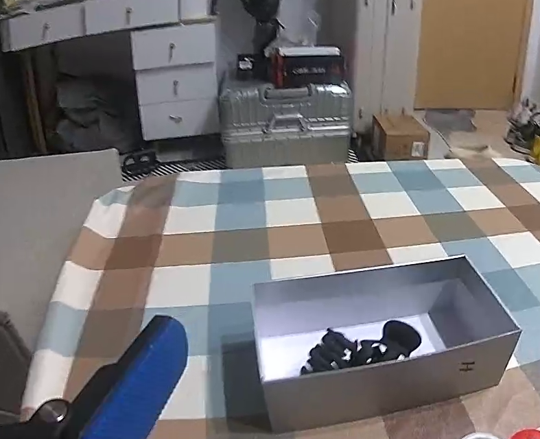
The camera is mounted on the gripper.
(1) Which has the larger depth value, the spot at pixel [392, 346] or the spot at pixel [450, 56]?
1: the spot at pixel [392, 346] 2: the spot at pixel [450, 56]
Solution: 2
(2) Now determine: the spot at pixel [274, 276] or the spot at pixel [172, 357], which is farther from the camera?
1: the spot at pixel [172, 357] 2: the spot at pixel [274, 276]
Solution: 2
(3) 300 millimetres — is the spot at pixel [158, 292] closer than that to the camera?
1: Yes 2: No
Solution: 2
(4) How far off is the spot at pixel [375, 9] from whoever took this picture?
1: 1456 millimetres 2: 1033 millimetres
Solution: 1
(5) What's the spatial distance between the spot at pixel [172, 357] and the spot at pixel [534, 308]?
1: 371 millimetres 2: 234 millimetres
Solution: 1
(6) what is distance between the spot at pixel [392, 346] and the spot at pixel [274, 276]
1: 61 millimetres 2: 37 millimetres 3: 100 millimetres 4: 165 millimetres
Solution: 4
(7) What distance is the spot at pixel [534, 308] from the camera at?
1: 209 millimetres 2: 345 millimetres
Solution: 2
